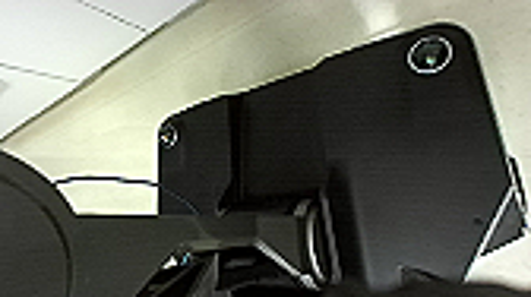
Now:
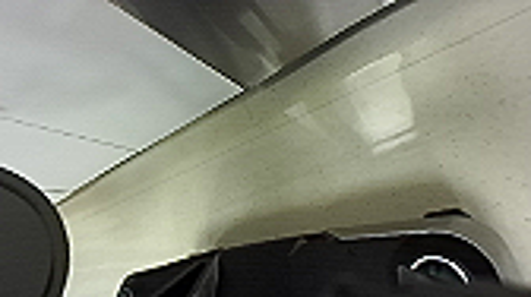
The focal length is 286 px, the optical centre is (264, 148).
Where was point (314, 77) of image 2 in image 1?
out of view
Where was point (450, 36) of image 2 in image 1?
out of view
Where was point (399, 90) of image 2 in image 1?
out of view
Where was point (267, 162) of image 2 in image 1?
[278, 32]
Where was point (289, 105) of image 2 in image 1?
out of view
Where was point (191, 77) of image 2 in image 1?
out of view
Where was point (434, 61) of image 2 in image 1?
out of view
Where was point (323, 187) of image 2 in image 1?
[331, 50]
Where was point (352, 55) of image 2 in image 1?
out of view
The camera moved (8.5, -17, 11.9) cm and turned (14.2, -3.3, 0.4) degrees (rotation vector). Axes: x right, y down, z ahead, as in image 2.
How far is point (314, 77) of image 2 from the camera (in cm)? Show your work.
Same point in image 1: out of view, so can't triangulate
Depth ≈ 78.3 cm
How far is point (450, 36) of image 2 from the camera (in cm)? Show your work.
Same point in image 1: out of view, so can't triangulate
Depth ≈ 62.7 cm
